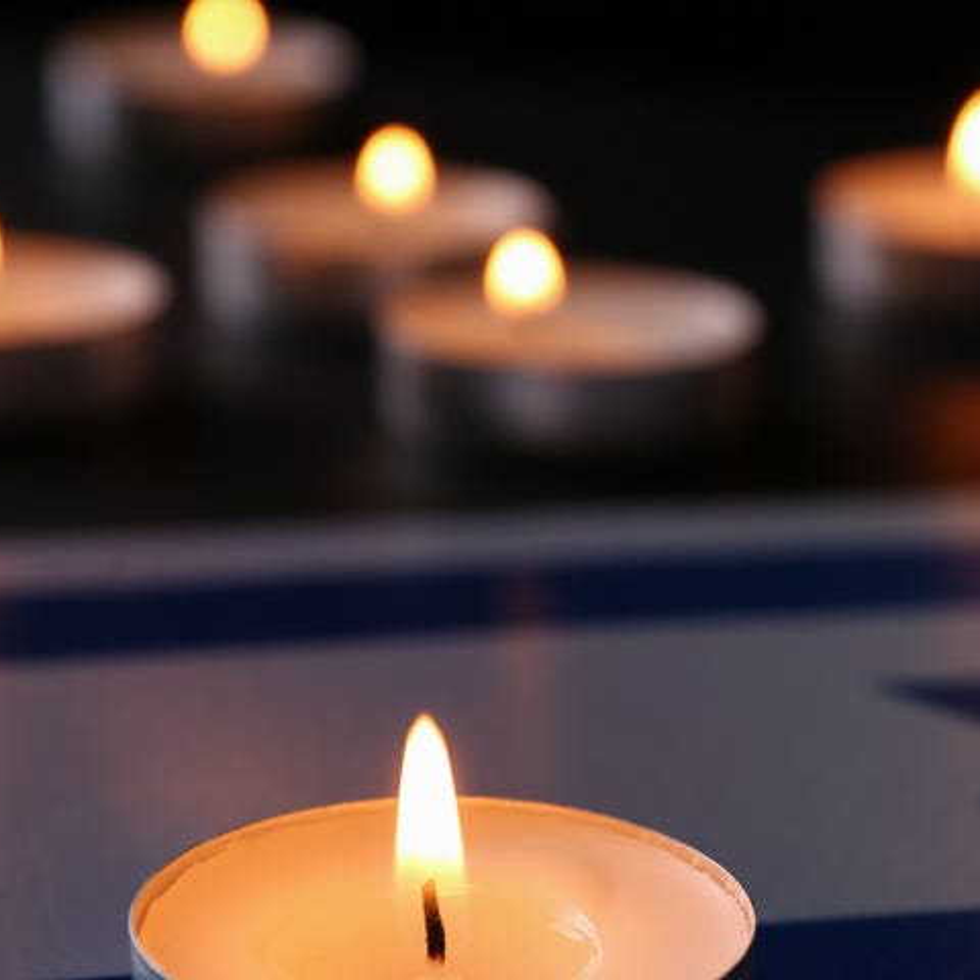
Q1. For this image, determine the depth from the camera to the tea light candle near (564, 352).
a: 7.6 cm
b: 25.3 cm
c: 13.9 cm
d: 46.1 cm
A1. d

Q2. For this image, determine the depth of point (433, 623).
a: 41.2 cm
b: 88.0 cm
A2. a

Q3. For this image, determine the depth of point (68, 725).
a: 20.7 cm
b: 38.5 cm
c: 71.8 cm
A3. b

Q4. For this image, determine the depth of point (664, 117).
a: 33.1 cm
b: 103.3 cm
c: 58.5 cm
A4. c

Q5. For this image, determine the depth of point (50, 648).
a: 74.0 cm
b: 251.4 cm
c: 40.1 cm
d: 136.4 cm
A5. c

